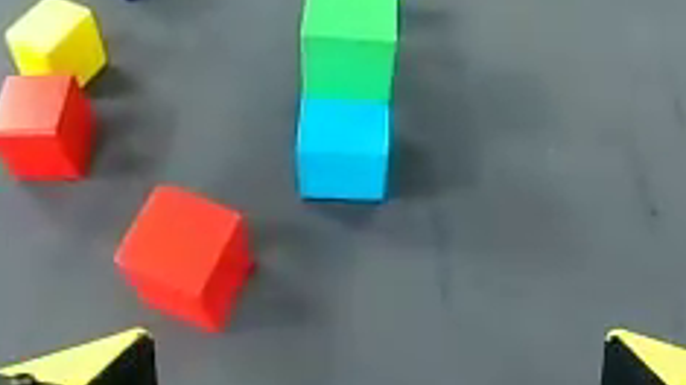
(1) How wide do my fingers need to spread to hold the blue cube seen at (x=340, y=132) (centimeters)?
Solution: 3.0
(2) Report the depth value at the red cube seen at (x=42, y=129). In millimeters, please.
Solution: 191
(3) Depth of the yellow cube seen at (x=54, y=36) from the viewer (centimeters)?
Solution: 21.9
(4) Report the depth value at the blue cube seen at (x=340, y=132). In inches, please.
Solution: 7.9
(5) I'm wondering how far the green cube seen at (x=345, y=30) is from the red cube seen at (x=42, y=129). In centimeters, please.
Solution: 11.3
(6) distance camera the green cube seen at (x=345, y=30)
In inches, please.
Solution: 7.4
